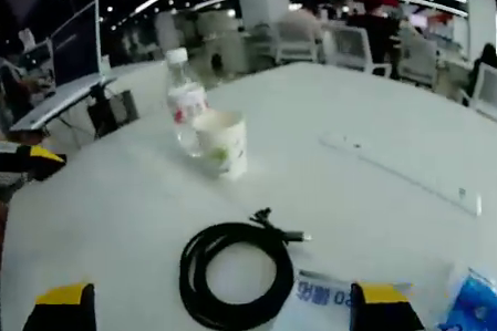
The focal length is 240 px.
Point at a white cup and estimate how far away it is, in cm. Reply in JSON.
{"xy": [219, 150], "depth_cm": 29.1}
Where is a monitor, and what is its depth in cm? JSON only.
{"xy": [76, 39], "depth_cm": 50.2}
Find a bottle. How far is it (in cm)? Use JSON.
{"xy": [187, 103], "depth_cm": 32.6}
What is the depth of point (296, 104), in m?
0.508
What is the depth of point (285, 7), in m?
3.626
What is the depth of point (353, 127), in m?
0.384
